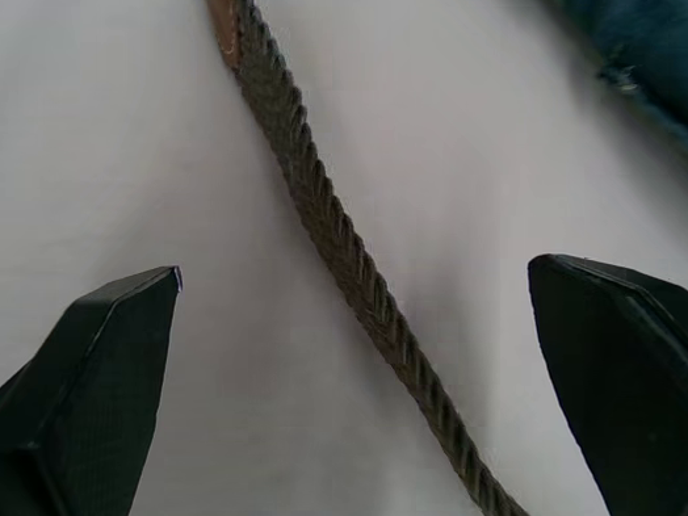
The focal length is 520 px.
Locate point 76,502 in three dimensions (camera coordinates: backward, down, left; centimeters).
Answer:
(-6.1, 2.9, 3.2)

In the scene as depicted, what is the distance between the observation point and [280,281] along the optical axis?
131 mm

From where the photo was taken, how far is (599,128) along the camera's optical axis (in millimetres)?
179

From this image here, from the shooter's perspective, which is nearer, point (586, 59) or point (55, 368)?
point (55, 368)

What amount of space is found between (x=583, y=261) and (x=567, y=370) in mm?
18

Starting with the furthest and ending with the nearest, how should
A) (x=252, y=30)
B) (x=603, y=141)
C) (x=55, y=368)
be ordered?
1. (x=603, y=141)
2. (x=252, y=30)
3. (x=55, y=368)

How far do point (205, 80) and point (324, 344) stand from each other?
0.267 feet

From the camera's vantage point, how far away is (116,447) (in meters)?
0.071

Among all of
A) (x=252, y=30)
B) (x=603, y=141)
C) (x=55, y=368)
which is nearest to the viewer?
(x=55, y=368)

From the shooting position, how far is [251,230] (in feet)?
0.440

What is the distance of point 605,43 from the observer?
0.169 metres

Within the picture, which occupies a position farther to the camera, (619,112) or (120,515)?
(619,112)

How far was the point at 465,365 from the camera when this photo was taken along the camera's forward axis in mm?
131

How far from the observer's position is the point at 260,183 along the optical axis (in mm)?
138

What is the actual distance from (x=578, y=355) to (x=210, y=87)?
116 millimetres

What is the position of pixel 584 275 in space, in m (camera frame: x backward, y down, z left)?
(-0.080, 0.003, -0.037)

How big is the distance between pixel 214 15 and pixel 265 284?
0.256 ft

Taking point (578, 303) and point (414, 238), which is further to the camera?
point (414, 238)

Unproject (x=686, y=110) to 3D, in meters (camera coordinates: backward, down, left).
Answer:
(-0.161, -0.047, -0.108)

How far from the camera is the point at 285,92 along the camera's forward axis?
5.22 inches

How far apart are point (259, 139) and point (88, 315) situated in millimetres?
84

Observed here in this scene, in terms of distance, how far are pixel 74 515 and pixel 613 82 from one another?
191 millimetres

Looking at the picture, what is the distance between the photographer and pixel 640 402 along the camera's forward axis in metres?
0.067
